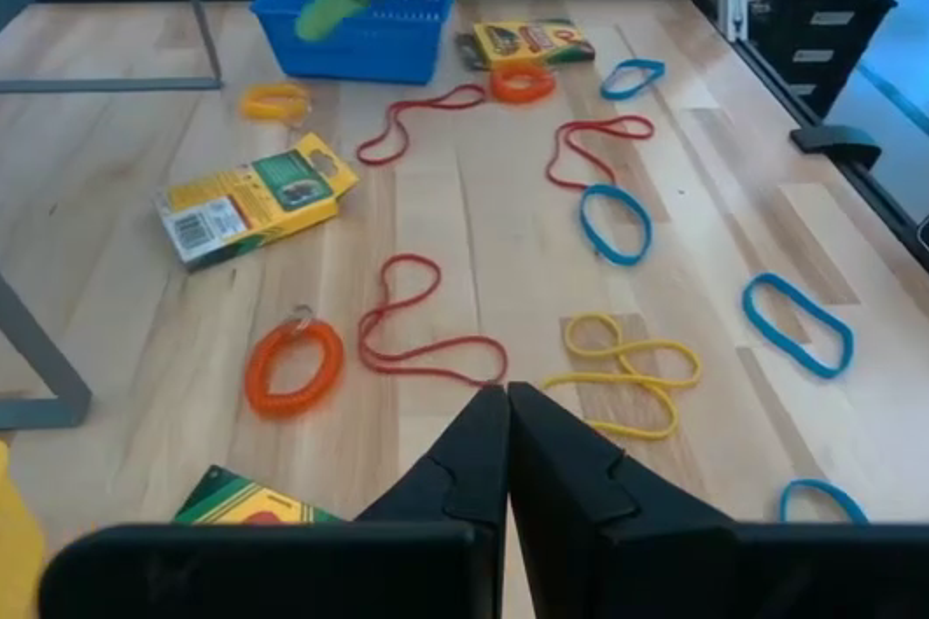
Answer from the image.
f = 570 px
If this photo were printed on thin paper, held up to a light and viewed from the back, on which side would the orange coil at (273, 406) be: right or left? right
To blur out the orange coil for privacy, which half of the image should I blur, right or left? left
